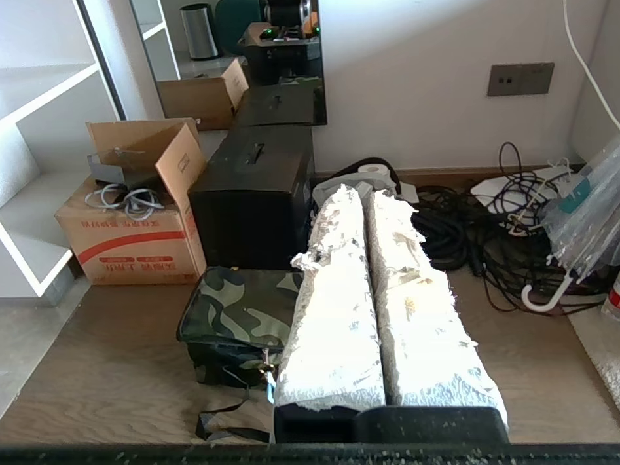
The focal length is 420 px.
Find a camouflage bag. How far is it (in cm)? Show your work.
Pixel: (236, 321)
Edge pixels: (221, 384), (248, 269)
Size in pixels = sqrt((248 - 221)^2 + (384 - 269)^2) = 118 px
True size ≈ 23.4 cm
Distance from the camera = focal length * true size / size in pixels = 420 * 23.4 / 118 = 83.3 cm
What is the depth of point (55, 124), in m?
1.327
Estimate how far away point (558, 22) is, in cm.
113.0
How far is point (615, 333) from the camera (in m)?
0.921
